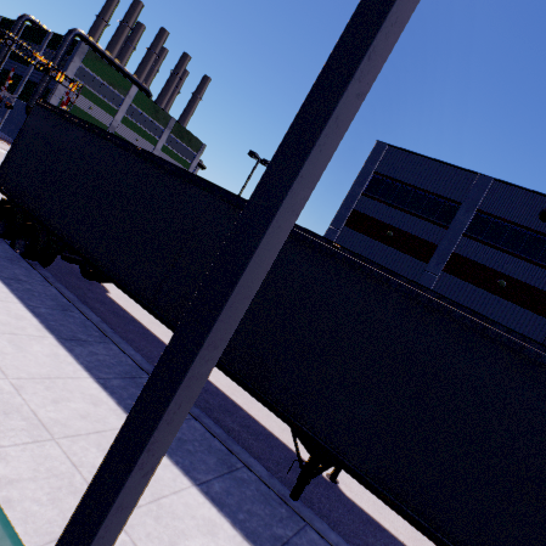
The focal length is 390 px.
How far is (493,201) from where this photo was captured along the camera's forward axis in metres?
24.8

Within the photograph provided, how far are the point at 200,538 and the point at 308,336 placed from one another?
299 centimetres

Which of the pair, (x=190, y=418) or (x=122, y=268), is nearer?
(x=190, y=418)

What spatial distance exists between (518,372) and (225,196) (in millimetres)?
5672

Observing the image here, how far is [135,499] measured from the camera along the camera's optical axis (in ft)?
6.13

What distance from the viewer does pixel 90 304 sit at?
10.4 meters

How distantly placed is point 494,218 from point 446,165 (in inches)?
200

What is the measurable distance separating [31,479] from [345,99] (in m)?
4.52

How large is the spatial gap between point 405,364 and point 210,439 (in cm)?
338

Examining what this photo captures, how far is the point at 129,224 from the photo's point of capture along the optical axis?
872cm

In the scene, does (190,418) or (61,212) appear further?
(61,212)

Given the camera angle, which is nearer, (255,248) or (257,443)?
(255,248)

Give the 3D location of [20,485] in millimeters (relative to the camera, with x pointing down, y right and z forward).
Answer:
(2032, -2397, 3873)

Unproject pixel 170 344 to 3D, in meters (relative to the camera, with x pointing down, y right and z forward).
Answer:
(0.33, -0.46, 1.81)

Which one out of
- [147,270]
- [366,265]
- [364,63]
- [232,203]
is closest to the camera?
[364,63]

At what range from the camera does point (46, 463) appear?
14.1 ft

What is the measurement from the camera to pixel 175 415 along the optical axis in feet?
5.94

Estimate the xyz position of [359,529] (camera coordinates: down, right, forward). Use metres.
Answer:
(4.42, 1.50, 6.56)

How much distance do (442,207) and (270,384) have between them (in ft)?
79.5

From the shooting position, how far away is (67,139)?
10.6 m

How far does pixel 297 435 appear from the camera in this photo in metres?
6.03

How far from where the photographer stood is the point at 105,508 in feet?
5.80

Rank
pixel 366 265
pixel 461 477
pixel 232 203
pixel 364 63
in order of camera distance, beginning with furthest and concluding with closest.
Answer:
pixel 232 203
pixel 366 265
pixel 461 477
pixel 364 63
